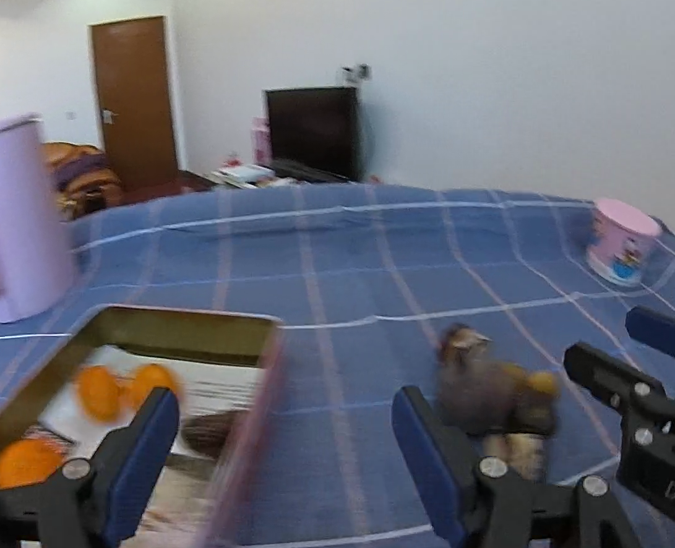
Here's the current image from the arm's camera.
the point at (245, 5) distance from lens (m) = 2.15
the point at (116, 53) camera distance (m) = 3.06
the point at (199, 74) depth (from camera) (m) = 3.08
the point at (205, 161) z-depth (m) = 3.54
the point at (424, 94) depth (m) = 1.40
farther item, the point at (414, 166) vs the point at (210, 95) = point at (210, 95)
line length the point at (210, 95) to the point at (116, 53) (m) = 1.45
real distance the point at (199, 74) to the point at (424, 94) (m) = 2.63
